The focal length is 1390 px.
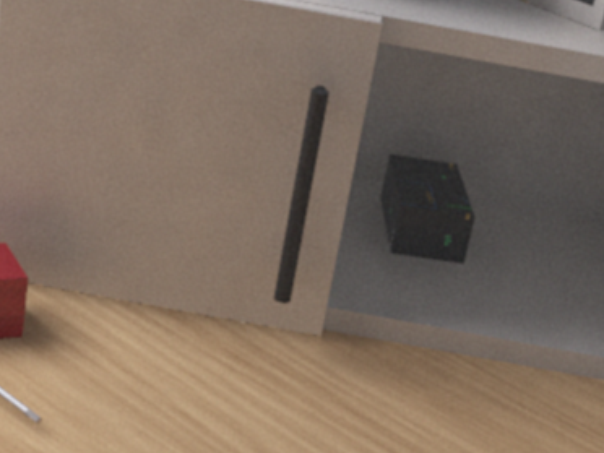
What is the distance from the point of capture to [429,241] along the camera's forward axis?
1.00 metres

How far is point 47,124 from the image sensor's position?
0.85m

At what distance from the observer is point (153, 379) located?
82.2 centimetres

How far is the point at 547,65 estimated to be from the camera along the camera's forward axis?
0.83m

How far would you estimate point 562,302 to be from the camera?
975mm

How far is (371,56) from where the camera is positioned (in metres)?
0.82

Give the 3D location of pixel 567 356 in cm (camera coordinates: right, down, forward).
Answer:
(17.4, 8.5, 91.1)

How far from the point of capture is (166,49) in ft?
2.72

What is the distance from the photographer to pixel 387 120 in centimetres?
110.6

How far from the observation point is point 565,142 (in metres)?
1.10
